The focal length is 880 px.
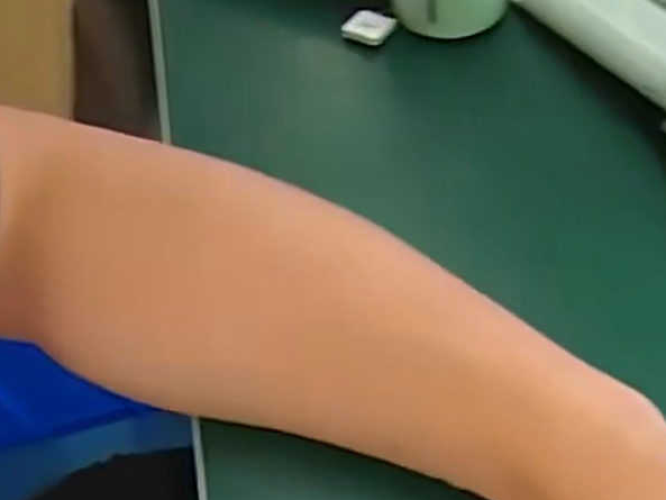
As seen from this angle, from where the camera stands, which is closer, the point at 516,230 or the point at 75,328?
the point at 75,328

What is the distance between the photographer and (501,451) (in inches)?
11.21

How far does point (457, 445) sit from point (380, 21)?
0.812 feet

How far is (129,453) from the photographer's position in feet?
1.728

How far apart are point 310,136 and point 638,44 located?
203 millimetres

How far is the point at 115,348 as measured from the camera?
0.327 m

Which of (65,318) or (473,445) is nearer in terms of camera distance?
(473,445)

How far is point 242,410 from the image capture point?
1.084 feet

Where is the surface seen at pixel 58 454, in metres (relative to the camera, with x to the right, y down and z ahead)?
(-0.154, 0.115, 0.526)

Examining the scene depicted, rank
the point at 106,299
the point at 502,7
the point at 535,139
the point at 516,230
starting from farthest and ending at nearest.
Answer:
the point at 516,230 > the point at 535,139 > the point at 502,7 > the point at 106,299

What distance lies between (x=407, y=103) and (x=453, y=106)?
0.086ft

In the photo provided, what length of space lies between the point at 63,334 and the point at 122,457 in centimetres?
21.3

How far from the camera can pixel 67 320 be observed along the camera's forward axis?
32.8 cm

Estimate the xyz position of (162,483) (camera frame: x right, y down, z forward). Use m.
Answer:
(-0.097, 0.134, 0.526)

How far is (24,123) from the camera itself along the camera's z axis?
0.350 m

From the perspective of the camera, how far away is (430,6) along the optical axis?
1.459ft

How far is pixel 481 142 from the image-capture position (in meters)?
0.506

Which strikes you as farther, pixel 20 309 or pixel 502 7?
pixel 502 7

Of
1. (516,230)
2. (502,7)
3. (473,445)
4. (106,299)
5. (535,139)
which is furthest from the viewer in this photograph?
(516,230)

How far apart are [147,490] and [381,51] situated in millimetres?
283

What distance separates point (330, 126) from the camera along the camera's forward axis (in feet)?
1.694

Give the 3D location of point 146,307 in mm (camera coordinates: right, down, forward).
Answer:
(-64, 19, 313)

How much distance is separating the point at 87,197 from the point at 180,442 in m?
0.241
